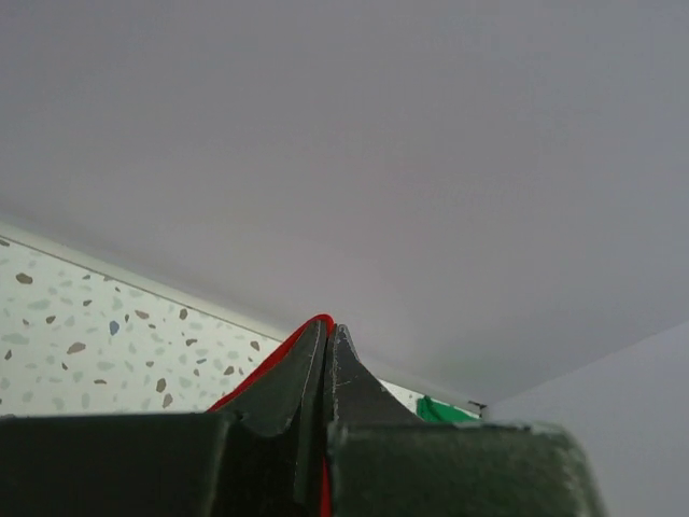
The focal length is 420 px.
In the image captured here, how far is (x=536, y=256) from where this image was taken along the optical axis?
63.3 centimetres

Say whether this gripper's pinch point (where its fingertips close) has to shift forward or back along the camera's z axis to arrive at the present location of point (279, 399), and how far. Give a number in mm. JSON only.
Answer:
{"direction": "back", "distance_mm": 67}

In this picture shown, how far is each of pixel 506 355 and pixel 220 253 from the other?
1.966 ft

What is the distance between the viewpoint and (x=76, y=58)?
1.353 ft

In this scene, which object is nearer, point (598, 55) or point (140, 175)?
point (598, 55)

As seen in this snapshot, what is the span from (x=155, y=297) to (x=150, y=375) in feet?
0.404

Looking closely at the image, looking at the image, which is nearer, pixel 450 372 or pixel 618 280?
pixel 618 280

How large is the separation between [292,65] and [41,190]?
37.0 cm

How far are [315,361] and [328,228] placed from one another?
48.6 centimetres

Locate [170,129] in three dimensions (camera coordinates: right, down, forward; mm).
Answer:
(-205, -150, 472)

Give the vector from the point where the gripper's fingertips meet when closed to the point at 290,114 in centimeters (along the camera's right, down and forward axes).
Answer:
(-5.9, -18.6, 31.1)

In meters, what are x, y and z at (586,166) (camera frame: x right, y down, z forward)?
(0.288, -0.118, 0.511)

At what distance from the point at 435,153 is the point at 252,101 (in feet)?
0.709

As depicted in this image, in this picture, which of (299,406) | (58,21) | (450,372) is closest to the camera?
(299,406)

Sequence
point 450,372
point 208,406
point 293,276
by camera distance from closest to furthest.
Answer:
point 208,406, point 293,276, point 450,372

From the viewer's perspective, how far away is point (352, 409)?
0.076 m

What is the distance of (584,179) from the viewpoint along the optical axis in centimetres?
52.7

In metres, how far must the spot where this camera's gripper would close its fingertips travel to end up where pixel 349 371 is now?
0.050

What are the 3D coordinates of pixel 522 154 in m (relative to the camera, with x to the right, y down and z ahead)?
(0.204, -0.128, 0.499)

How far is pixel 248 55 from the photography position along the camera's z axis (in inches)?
16.26

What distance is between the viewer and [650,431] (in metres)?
0.760

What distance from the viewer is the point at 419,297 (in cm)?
70.6

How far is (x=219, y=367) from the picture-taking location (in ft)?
2.111

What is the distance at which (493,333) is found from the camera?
0.792m

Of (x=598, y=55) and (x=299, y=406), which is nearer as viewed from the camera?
(x=299, y=406)

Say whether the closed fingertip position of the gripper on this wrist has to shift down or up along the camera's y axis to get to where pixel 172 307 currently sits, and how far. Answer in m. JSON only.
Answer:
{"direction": "down", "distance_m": 0.046}

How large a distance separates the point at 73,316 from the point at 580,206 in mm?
692
